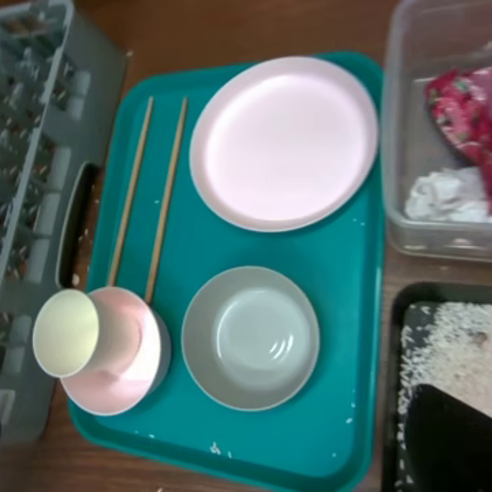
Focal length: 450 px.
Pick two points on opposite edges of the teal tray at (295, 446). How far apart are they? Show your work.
True size ~ 30.3 cm
Opposite edges: (93, 253), (379, 293)
Size in the image = sqrt((379 - 93)**2 + (293 - 253)**2) = 289 px
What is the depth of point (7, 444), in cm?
45.6
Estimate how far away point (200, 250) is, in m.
0.466
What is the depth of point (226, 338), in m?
0.426
